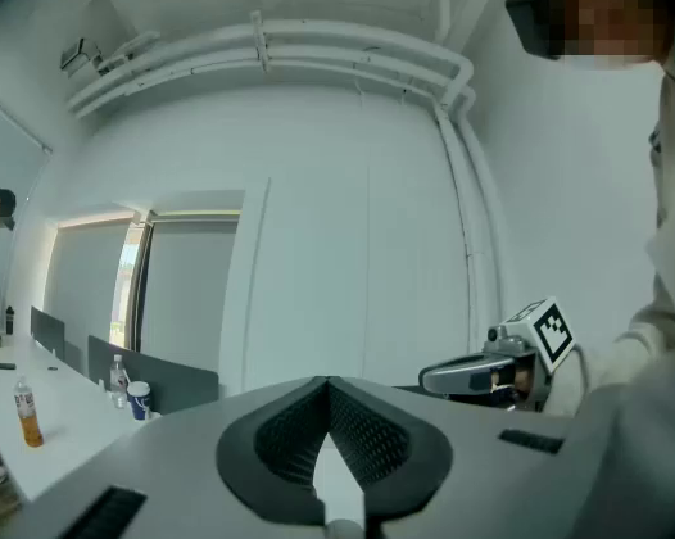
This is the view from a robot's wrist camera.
pixel (267, 167) observed depth ... 87.5 centimetres
pixel (279, 277) observed depth ... 72.6 centimetres
pixel (397, 216) observed depth ... 85.2 centimetres
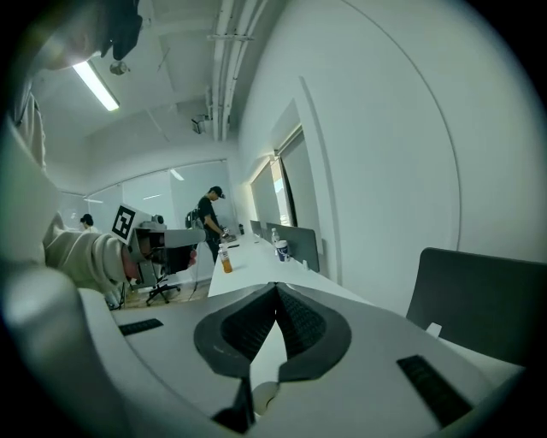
pixel (250, 216) observed depth ... 262.4 centimetres
pixel (222, 136) observed depth ... 224.1 centimetres
pixel (353, 128) observed depth ... 40.6 centimetres
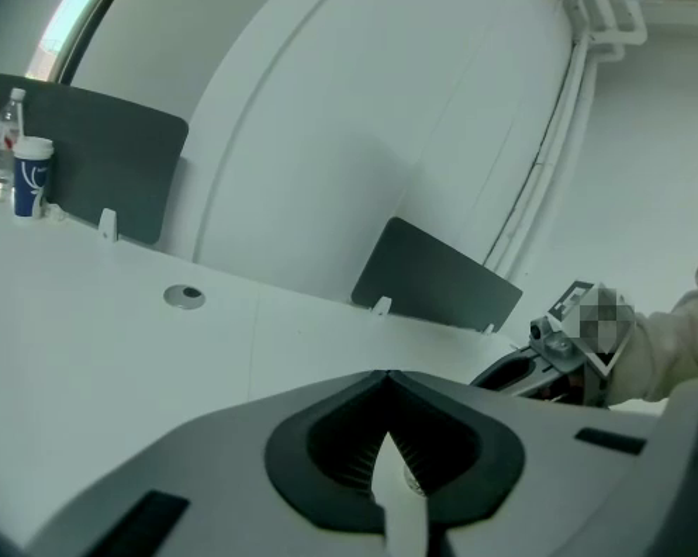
pixel (479, 152) observed depth ... 48.9 centimetres
pixel (477, 215) observed depth ... 58.1 centimetres
pixel (259, 314) observed depth ... 36.9 centimetres
